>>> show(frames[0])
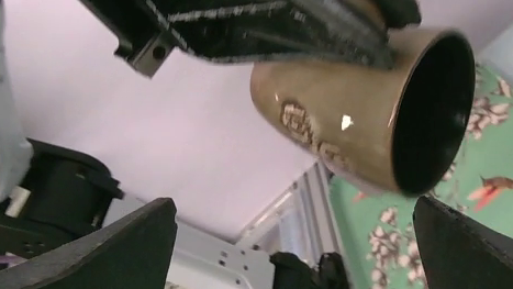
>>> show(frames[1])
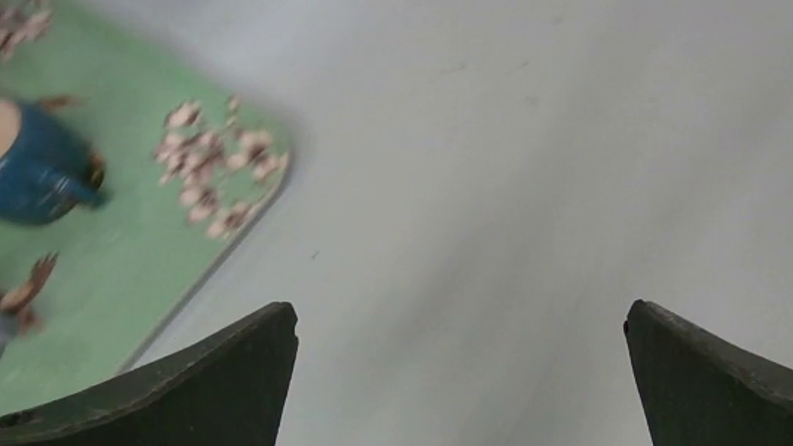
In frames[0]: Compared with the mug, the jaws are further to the left in the image.
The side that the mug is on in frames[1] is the left.
